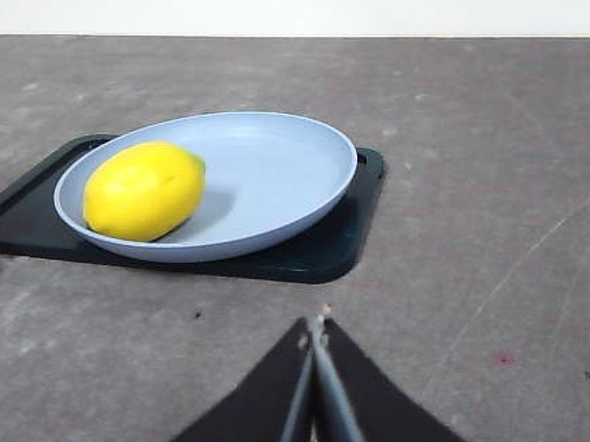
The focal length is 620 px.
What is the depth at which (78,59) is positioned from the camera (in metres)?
0.76

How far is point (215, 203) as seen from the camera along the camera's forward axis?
0.42 m

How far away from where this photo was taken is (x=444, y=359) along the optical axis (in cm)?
29.4

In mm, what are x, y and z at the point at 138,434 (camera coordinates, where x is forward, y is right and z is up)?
(273, -68, -93)

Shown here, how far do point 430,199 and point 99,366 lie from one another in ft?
0.77

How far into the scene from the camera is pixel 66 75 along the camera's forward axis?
70.7 cm

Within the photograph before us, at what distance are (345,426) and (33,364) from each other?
268 millimetres

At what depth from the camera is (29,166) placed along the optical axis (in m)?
0.51

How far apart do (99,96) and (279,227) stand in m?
0.38

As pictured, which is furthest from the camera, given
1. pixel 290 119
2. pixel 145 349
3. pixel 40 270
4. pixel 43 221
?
pixel 290 119

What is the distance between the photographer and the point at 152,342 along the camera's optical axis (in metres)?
0.32

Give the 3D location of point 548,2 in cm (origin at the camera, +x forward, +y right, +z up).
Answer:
(68.5, 28.4, 24.6)

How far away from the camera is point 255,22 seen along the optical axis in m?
0.79

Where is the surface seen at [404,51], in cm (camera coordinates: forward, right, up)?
(70.1, 12.5, 19.5)

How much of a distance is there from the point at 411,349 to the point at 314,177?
16.7 cm

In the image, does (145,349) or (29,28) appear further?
(29,28)

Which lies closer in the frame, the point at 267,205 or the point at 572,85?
the point at 267,205

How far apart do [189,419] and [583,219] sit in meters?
0.27

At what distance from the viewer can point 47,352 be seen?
0.32 m

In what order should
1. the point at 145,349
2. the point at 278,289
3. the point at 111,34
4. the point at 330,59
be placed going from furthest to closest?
the point at 111,34
the point at 330,59
the point at 278,289
the point at 145,349

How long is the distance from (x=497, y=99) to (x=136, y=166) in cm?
34.8

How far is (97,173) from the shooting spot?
14.46 inches

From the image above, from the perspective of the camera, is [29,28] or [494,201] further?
[29,28]
